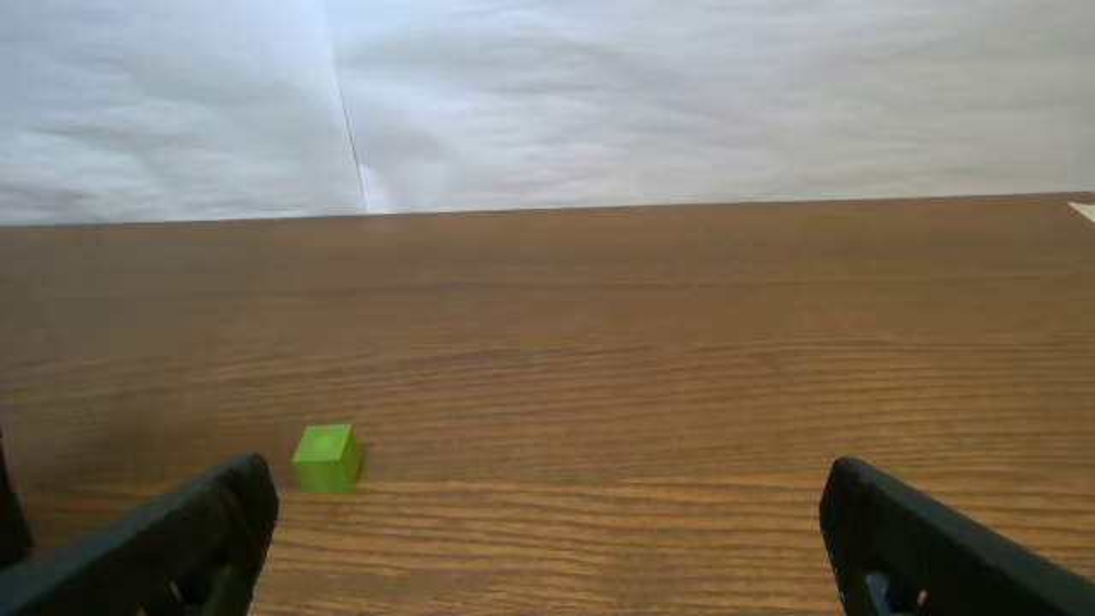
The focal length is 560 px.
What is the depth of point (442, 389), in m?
0.386
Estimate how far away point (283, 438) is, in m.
0.354
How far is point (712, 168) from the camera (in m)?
0.609
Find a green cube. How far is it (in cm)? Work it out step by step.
Pixel: (329, 452)
Endpoints: (293, 458), (361, 458)
Size in pixels = 361 - 293 = 68 px
Actual size ≈ 3.7 cm
Depth = focal length · actual size / size in pixels = 560 · 3.7 / 68 = 30.5 cm
